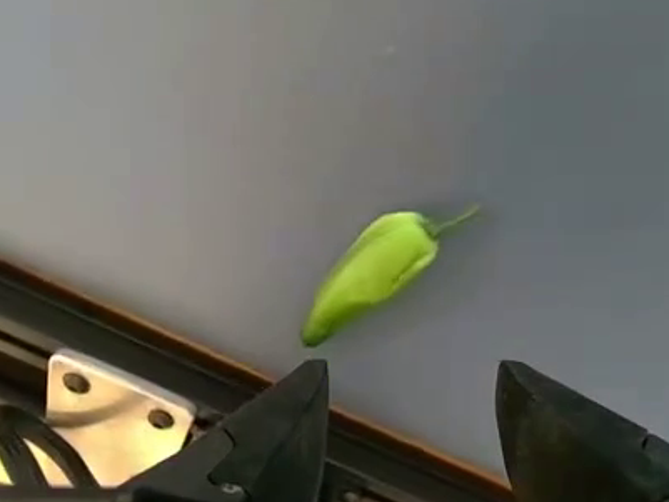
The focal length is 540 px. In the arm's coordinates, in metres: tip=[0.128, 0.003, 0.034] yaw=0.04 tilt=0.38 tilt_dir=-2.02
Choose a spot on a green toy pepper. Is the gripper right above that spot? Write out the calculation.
Green toy pepper: pixel (377, 274)
Going straight down, the gripper lands at: (417, 267)
Gap right in the image: about -0.010 m
Gap up in the image: about -0.003 m
Image right, in the arm's axes = (cos(yaw), sin(yaw)) = (cos(0.04), sin(0.04)) = (0.999, 0.040)
Image up, in the arm's axes = (-sin(yaw), cos(yaw)) = (-0.040, 0.999)
Move = gap right * image right + gap up * image up = -0.010 * (0.999, 0.040) + (-0.003) * (-0.040, 0.999) = (-0.010, -0.003) m
New position = tip + move = (0.128, 0.003) + (-0.010, -0.003) = (0.118, 0.000) m
Length of the move = sqrt((-0.010)^2 + (-0.003)^2) = 0.010 m
Lined up (within 0.02 m)? 0.010 < 0.02, so yes
